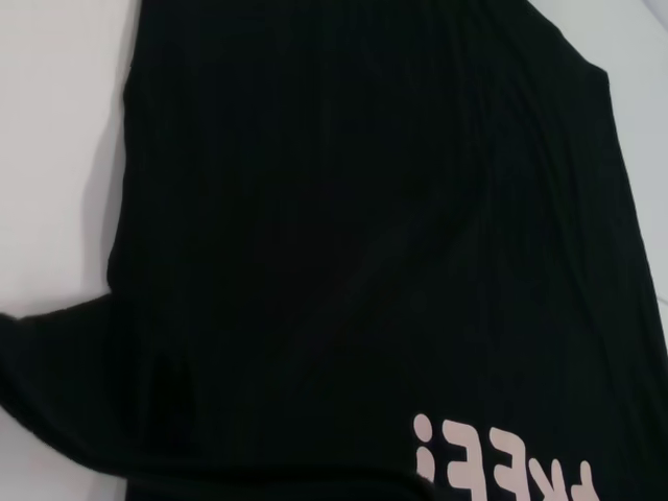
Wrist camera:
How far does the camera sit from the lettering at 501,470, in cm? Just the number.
35.0

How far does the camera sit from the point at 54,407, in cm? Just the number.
20.0

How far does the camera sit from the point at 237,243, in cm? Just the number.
27.4

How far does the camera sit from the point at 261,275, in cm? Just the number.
27.6

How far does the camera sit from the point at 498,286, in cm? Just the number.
41.3

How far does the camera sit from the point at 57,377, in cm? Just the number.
20.3

